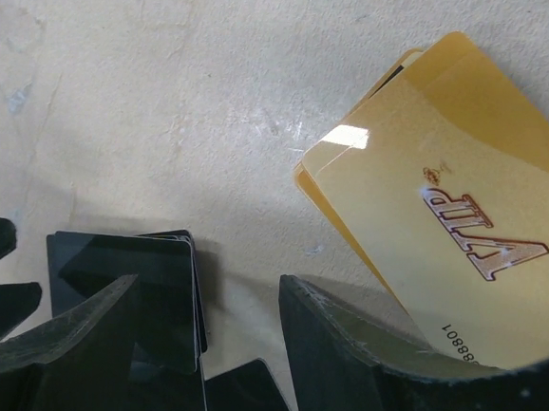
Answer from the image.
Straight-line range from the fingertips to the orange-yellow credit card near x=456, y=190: 8.4 centimetres.
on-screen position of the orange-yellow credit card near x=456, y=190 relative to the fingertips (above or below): Above.
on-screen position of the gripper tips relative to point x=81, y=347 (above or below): Above.
